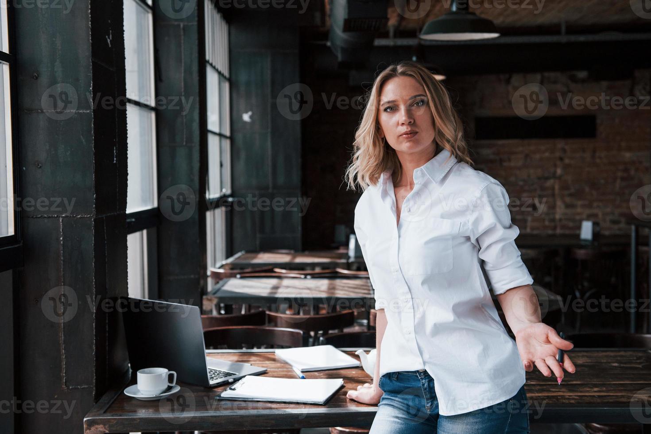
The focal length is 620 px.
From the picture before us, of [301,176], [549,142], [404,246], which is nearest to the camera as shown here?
[404,246]

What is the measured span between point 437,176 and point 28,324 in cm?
141

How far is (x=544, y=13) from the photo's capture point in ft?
24.5

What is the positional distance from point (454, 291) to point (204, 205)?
3284 millimetres

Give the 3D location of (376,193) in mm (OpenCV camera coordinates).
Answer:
(142, -65, 1741)

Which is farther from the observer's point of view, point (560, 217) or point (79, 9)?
point (560, 217)

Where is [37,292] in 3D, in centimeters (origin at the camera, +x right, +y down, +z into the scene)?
(-94, 25, 203)

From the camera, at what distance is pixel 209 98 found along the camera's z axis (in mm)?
6125

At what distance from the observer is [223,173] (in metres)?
6.98

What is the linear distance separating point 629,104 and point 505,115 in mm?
1749

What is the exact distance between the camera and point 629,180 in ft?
29.1

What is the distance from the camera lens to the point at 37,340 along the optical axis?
6.70 ft

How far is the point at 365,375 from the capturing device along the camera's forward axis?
7.06ft

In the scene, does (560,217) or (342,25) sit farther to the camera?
(560,217)

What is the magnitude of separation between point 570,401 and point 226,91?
601 cm

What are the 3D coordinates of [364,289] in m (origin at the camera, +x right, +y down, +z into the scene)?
(0.26, 0.49, 4.19)

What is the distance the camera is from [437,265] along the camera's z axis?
4.98 feet

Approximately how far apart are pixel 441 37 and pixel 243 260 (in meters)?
2.74

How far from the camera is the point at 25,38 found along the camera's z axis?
200 cm

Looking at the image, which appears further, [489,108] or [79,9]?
[489,108]

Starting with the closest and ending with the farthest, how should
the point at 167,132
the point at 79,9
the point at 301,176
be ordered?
1. the point at 79,9
2. the point at 167,132
3. the point at 301,176

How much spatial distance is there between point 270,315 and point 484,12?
534cm

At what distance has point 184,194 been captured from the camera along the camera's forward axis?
14.2ft
